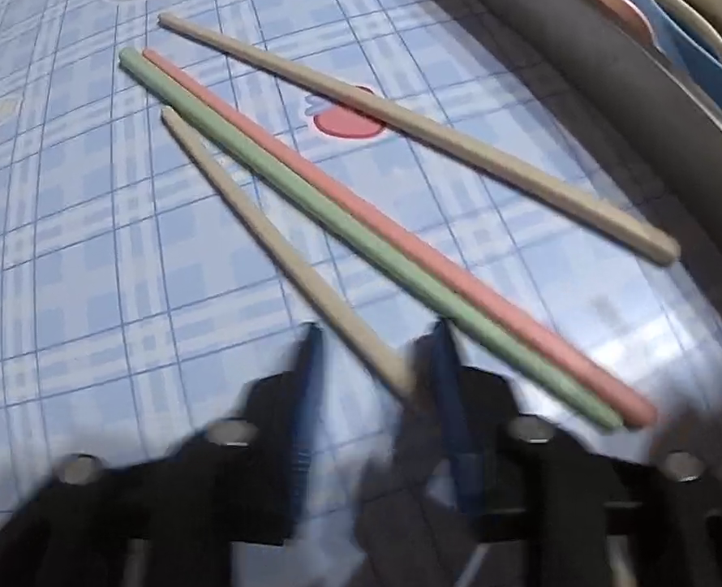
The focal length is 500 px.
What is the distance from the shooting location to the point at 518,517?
0.218 feet

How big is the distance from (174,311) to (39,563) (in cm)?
9.6

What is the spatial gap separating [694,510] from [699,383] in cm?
8.3

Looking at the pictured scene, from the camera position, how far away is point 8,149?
0.169 metres

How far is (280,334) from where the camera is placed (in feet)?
0.447

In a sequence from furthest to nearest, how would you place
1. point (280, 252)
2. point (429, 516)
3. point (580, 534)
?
point (280, 252) > point (429, 516) > point (580, 534)

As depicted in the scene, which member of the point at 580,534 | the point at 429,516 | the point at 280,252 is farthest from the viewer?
the point at 280,252

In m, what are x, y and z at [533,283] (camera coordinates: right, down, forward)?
(0.049, -0.002, 0.136)

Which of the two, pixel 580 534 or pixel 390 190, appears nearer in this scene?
pixel 580 534

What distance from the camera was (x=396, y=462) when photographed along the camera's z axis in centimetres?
12.2

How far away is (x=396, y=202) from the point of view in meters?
0.148

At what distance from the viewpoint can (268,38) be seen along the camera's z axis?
179mm

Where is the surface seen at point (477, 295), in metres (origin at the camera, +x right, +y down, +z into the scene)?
(0.032, 0.001, 0.134)

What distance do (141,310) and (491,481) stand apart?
113 mm

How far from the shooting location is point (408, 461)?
12.2 centimetres

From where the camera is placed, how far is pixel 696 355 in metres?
0.124

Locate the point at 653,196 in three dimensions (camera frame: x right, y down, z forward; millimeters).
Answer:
(97, -29, 143)

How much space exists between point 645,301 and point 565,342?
3.1 cm

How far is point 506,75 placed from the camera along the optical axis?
6.45 inches

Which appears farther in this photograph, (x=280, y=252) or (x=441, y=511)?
(x=280, y=252)

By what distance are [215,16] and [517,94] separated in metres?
0.133

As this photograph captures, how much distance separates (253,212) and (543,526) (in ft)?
0.391
